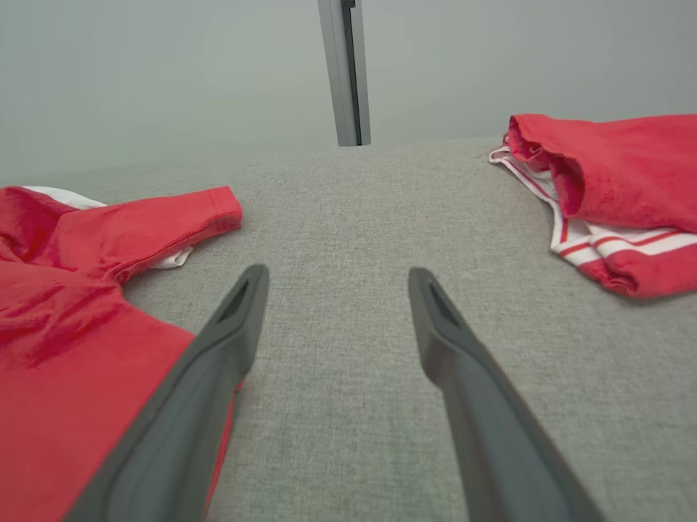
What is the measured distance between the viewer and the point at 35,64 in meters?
0.67

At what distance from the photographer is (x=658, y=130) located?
0.891 feet

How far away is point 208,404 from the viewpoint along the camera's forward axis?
0.07 m

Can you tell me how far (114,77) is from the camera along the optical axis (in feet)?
2.19

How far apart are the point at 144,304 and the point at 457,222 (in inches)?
8.11

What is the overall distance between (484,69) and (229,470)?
2.133 feet

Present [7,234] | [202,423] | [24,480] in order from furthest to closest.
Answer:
[7,234] → [24,480] → [202,423]

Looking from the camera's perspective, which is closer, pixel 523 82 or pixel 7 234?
pixel 7 234

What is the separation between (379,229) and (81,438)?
193mm

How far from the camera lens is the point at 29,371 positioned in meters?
0.17

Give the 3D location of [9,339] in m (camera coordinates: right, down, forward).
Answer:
(-0.178, 0.041, 0.178)

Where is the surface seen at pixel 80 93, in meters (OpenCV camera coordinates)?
(-0.550, -0.345, 0.697)

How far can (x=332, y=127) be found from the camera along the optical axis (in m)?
0.67

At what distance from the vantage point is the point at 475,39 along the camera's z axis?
55.2 centimetres

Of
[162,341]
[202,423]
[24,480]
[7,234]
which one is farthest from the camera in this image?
[7,234]

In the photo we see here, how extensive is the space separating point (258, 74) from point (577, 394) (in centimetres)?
67.0

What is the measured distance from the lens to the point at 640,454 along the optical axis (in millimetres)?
131

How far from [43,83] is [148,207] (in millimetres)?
717

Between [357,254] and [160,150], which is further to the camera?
[160,150]

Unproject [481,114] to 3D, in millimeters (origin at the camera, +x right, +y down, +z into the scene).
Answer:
(232, -260, 625)

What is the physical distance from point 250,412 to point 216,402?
9.8 cm

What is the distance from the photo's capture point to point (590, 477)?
0.13 meters

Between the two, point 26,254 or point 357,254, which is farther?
point 26,254
